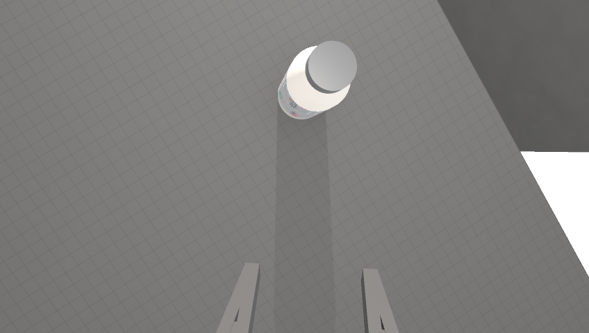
Q1. Need depth of point (331,325) from the camera. Measure in centimetres. Tell me briefly.
A1. Its depth is about 39.8 centimetres.

Q2. Need depth of the bottle near (317,80) from the camera. Measure in centimetres. Tell me briefly.
A2. Its depth is about 24.6 centimetres.

Q3. Need depth of point (176,181) from the camera. Measure in centimetres. Tell me briefly.
A3. Its depth is about 37.4 centimetres.

Q4. Need depth of point (96,170) from the camera. Measure in centimetres. Tell me briefly.
A4. Its depth is about 36.5 centimetres.

Q5. Need depth of point (164,67) from the camera. Measure in centimetres. Tell me briefly.
A5. Its depth is about 36.9 centimetres.

